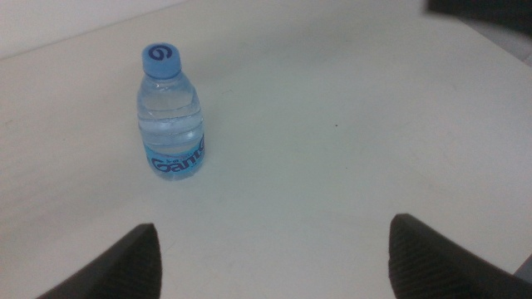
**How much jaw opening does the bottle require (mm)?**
58

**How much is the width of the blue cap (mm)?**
30

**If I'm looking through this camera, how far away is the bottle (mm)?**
341

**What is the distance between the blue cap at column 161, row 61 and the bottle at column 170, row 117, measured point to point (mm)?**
53

